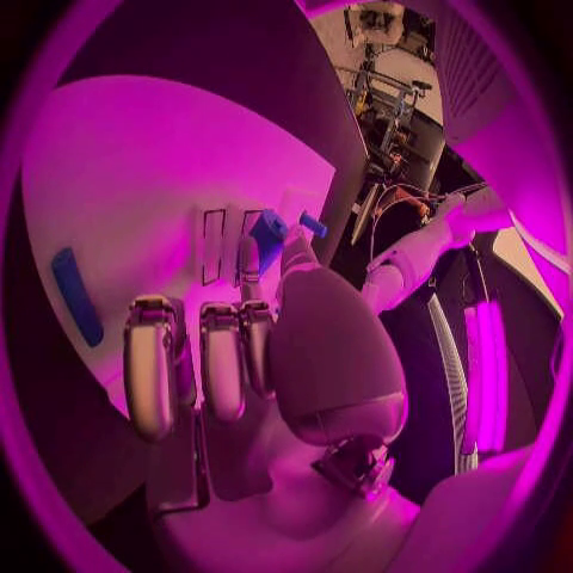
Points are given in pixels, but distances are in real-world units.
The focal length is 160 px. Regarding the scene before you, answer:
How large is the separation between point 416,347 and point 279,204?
212.6cm

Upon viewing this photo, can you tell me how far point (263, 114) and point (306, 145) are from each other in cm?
8.4

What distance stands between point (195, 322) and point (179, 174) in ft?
0.378

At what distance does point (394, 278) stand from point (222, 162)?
1.252 feet

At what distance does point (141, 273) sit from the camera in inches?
3.34

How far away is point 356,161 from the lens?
37.4 cm

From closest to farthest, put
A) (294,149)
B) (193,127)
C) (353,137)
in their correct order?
(193,127) < (294,149) < (353,137)

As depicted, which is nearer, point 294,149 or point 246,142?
point 246,142

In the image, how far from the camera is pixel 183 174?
0.081 meters

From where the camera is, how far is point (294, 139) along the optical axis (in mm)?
147

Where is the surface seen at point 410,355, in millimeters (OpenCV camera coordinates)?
(1375, 598, 1348)

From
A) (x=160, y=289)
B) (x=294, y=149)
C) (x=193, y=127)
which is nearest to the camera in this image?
(x=193, y=127)

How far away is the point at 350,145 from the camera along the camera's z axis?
0.935ft

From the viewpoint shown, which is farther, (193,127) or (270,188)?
(270,188)

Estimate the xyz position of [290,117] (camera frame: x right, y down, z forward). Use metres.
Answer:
(0.008, -0.135, 0.127)

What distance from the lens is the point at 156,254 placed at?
0.090 meters

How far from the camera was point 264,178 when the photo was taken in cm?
14.4

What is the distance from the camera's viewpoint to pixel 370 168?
0.547 metres

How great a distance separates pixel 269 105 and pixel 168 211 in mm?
106

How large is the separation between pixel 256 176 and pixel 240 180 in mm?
19

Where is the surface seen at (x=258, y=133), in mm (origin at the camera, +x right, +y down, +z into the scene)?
(-20, -102, 110)

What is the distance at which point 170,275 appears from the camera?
0.106 meters
